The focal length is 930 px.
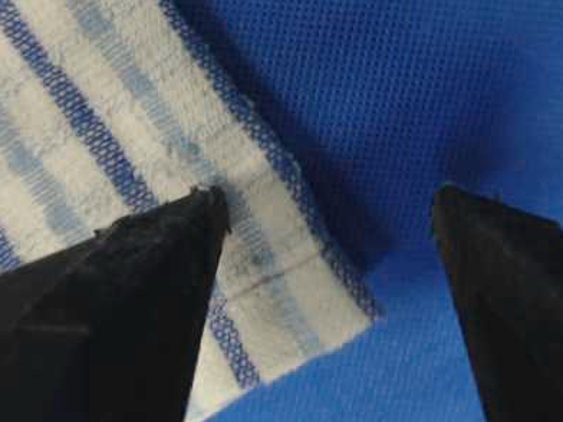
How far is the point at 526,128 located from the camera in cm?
17.9

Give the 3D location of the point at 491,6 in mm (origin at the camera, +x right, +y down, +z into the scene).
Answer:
(40, -39, 174)

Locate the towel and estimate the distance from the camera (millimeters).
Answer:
[5,89], 180 millimeters

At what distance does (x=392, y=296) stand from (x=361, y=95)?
0.041 m

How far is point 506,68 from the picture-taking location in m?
0.176

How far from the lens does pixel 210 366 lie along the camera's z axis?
18.5 centimetres

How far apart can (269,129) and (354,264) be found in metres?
0.032

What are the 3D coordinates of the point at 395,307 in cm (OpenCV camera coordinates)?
(2.3, 1.9, 18.7)

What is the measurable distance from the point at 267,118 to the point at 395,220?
0.105ft

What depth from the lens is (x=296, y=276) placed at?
0.182 m

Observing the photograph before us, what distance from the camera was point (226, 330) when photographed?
0.184 m

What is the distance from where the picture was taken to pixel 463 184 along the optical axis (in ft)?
0.594

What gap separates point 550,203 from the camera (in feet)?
0.596

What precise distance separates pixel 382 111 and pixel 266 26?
2.8cm

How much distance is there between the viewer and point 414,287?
186 mm
